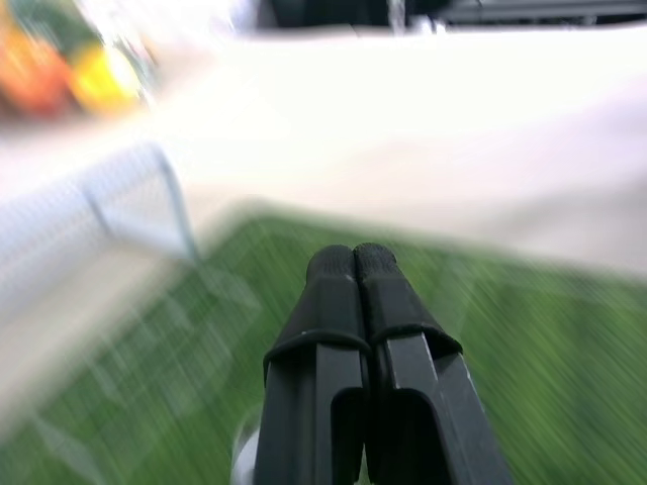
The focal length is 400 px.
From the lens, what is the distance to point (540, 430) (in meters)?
0.12

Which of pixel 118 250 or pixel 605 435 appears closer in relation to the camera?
pixel 605 435

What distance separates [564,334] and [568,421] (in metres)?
0.04

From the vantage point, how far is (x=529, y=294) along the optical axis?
16.2 cm

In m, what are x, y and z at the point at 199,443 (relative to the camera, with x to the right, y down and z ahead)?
(-0.040, 0.064, 0.127)

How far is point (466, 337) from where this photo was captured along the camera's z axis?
0.485ft

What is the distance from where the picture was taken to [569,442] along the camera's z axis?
4.42 inches

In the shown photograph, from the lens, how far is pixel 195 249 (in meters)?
0.22

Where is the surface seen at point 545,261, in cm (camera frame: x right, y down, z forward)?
(10.0, 0.8, 17.8)

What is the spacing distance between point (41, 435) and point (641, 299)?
0.23 metres

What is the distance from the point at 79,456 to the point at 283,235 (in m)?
0.13

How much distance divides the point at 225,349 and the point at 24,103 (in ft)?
1.39

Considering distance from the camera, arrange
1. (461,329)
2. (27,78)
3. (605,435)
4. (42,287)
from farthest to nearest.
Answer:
1. (27,78)
2. (42,287)
3. (461,329)
4. (605,435)

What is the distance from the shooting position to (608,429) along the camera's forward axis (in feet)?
0.37

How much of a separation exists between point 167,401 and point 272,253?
0.294 ft

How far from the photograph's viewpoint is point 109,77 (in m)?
0.41

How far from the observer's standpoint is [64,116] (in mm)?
422

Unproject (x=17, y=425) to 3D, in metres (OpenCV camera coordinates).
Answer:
(-0.108, 0.065, 0.139)

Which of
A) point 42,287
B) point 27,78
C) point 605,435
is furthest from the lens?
point 27,78

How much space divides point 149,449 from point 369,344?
101 mm

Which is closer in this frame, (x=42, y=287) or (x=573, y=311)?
(x=573, y=311)

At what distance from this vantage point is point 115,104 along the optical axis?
1.390 ft

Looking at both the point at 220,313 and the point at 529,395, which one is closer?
the point at 529,395
